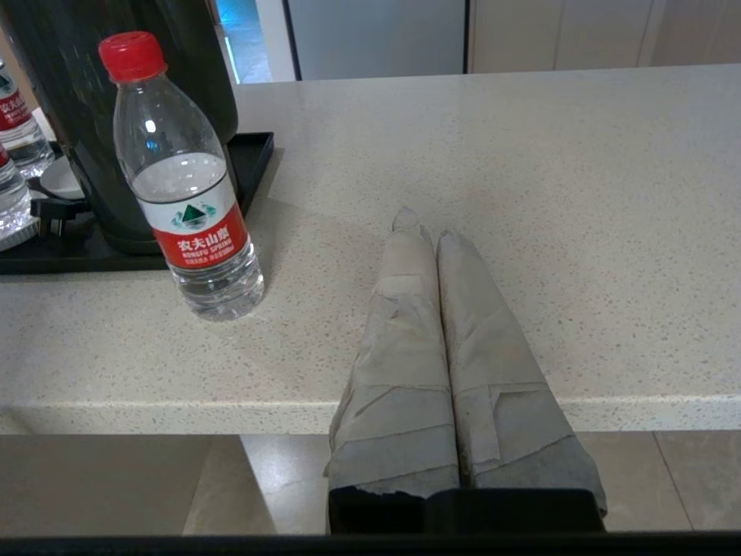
what depth is the bottle at pixel (167, 145) at
(A) 15.5 cm
(B) 4.3 cm
(C) 8.1 cm
(D) 29.5 cm
Answer:
(D)
what depth is the black kettle tray at pixel (47, 255) at
(A) 46.7 cm
(B) 28.3 cm
Answer:
(A)
So how long's the bottle at pixel (167, 145)?
(A) 40.7 cm
(B) 20.2 cm
Answer:
(B)
4.7 cm: is the bottle at pixel (167, 145) wider than that?
(A) Yes
(B) No
Answer:
(A)
